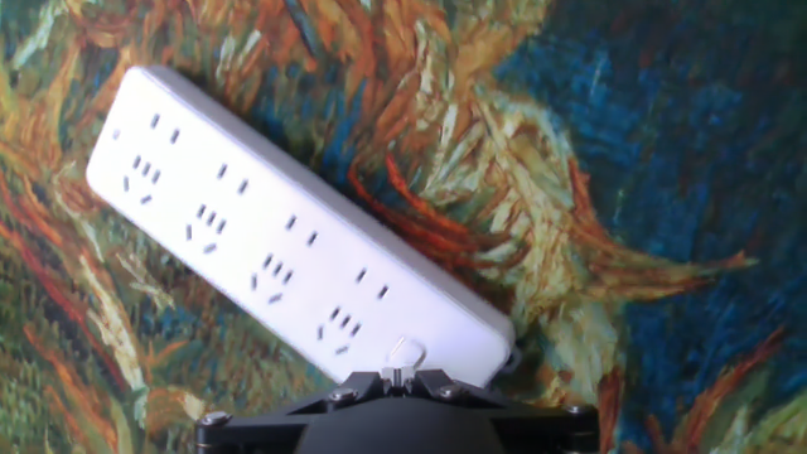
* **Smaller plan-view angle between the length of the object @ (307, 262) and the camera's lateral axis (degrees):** 33
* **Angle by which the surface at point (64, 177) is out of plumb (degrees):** 90
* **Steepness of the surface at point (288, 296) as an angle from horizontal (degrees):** 0
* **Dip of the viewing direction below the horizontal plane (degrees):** 67
